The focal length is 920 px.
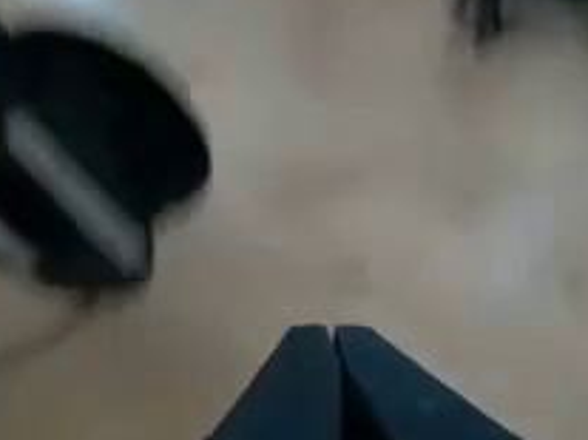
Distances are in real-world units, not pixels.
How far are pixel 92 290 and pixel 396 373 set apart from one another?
0.15 metres

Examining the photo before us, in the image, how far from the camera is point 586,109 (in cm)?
37.5

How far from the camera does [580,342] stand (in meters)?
0.27

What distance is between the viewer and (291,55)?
0.41 meters

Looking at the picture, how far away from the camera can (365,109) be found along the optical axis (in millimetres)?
377

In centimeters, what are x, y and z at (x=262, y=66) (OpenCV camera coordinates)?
(-1.4, -6.7, 40.4)

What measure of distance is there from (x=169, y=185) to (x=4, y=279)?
0.10 m

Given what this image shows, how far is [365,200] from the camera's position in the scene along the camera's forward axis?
329mm

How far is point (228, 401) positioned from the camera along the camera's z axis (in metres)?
0.26

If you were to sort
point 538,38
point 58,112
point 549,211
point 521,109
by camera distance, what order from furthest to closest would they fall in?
point 538,38, point 521,109, point 549,211, point 58,112

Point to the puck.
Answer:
(72, 157)

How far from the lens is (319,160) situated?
34.8 centimetres

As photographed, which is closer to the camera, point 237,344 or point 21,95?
point 21,95

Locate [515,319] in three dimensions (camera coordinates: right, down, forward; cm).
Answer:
(6.6, 3.0, 28.2)

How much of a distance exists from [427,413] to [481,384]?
0.612ft

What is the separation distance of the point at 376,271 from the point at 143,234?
108 mm

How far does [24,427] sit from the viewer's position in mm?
249

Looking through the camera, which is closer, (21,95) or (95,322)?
(21,95)
